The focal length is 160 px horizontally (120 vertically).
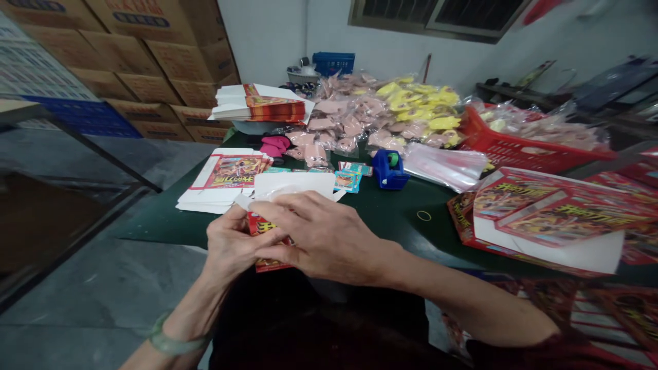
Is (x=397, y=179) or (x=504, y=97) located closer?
(x=397, y=179)

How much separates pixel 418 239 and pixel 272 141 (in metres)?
0.505

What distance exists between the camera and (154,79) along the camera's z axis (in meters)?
1.094

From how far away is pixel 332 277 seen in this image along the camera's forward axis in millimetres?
126

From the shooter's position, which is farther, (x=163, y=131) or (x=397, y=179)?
(x=163, y=131)

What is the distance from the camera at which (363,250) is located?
12.6cm

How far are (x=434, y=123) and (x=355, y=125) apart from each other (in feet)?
1.092

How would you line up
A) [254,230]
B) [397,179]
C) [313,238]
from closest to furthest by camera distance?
1. [313,238]
2. [254,230]
3. [397,179]

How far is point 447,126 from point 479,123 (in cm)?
13.7

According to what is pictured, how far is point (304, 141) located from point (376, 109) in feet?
1.061

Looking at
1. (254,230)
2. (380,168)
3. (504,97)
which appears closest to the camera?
(254,230)

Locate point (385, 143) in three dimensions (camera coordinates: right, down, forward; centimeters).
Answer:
(21.4, -19.8, 57.0)

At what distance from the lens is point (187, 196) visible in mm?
335

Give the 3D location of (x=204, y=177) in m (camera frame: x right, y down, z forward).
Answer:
(-0.270, -0.026, 0.368)

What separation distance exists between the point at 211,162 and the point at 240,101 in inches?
10.20

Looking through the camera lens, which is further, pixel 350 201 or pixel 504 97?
pixel 504 97

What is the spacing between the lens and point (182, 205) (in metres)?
0.324

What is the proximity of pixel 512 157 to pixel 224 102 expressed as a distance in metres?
0.908

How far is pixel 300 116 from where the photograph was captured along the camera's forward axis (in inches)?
19.31

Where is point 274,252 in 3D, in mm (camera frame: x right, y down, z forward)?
(-43, 77, 141)

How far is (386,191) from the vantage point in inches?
17.28

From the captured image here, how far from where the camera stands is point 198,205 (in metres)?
0.324

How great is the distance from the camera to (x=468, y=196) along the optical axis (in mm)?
335
